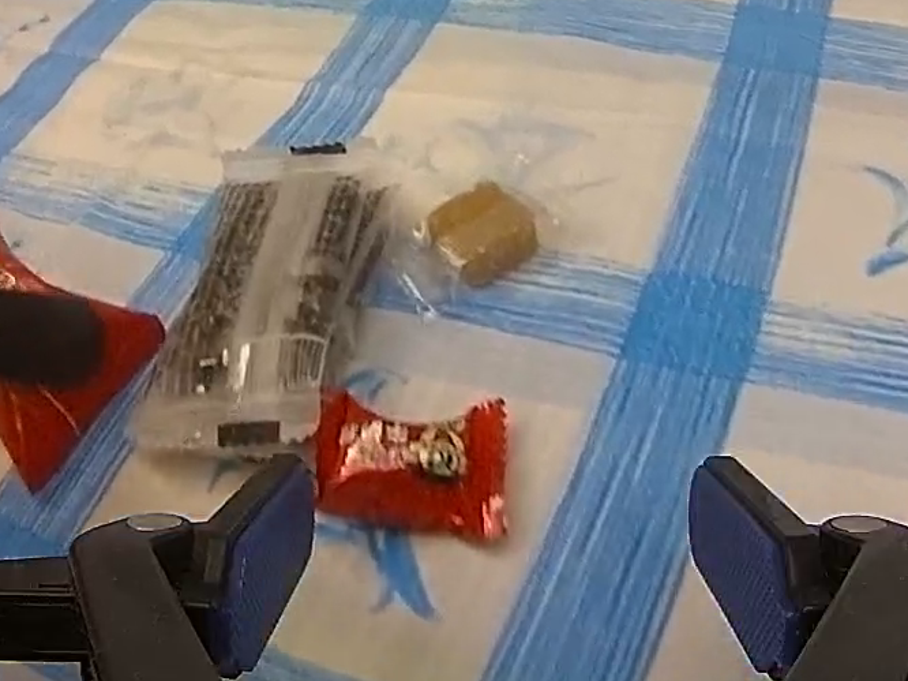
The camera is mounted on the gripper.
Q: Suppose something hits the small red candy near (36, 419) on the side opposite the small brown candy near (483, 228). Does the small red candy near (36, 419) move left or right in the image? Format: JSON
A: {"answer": "right"}
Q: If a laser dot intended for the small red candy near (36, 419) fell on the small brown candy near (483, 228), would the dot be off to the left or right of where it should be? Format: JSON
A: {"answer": "right"}
